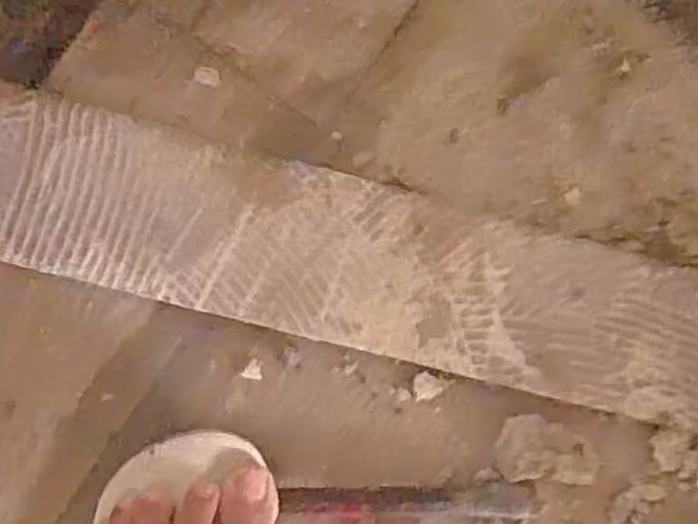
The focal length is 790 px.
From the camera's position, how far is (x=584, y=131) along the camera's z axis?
1.573 ft

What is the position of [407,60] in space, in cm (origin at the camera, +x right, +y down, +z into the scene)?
(3.5, -11.9, 46.8)

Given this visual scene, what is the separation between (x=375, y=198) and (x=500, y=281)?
8.7cm

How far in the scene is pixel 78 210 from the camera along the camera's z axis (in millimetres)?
442

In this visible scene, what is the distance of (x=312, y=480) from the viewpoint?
1.522 ft

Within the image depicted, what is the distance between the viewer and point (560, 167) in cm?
47.7

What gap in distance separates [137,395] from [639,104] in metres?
0.347

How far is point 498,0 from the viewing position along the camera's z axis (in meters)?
0.468

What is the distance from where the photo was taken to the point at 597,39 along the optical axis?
47.5 centimetres

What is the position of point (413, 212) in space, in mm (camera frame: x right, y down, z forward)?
(37, -29, 460)

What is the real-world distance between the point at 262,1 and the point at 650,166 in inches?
10.08

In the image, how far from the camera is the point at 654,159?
48.6 cm

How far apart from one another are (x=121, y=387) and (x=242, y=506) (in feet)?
0.345

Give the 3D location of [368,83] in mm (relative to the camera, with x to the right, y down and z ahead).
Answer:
(11, -105, 465)

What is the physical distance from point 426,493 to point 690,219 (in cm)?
23.1

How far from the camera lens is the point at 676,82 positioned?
484mm

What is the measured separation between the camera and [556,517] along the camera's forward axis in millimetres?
475

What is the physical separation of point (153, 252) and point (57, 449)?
5.07 inches
